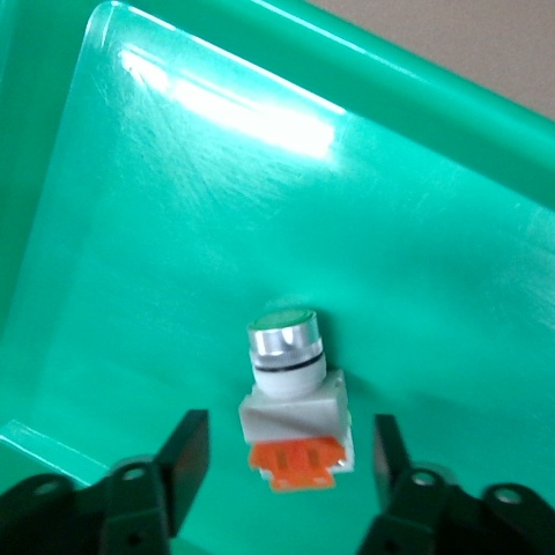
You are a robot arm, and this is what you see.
offset to the green tray seen at [177, 170], gripper frame ... Left 4.5 centimeters; up 10.5 centimeters; forward 2.2 centimeters
